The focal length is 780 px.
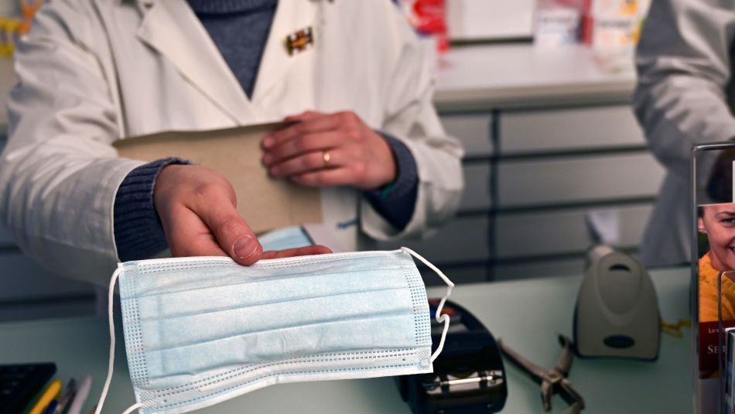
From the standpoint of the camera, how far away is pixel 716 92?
138cm

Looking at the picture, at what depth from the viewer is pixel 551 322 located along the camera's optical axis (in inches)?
41.2

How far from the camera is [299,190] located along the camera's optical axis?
3.61ft

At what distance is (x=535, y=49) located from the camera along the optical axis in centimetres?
274

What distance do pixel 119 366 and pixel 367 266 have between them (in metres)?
0.49

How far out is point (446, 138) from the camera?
1.39 metres

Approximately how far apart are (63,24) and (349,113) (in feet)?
1.60

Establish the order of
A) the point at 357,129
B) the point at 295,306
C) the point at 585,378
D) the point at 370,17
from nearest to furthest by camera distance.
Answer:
1. the point at 295,306
2. the point at 585,378
3. the point at 357,129
4. the point at 370,17

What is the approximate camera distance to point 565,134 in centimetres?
241

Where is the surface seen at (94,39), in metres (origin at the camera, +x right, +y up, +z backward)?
(-0.43, 0.26, -1.21)

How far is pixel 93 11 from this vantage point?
1230 mm

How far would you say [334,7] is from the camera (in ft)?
4.39

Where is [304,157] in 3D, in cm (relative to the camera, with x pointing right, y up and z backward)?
(-9, 7, -106)

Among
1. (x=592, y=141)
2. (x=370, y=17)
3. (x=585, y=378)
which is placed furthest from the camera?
(x=592, y=141)

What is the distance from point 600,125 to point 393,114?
1.22 metres

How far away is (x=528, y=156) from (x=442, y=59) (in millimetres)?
452

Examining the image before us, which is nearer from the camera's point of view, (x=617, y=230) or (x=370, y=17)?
(x=370, y=17)

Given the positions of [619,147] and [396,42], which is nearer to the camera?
[396,42]

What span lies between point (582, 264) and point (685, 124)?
145 centimetres

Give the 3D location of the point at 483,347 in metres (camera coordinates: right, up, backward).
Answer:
(0.12, -0.15, -0.82)

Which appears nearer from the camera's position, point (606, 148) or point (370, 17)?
point (370, 17)

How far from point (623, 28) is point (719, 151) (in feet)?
7.16

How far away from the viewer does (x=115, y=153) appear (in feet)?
3.41
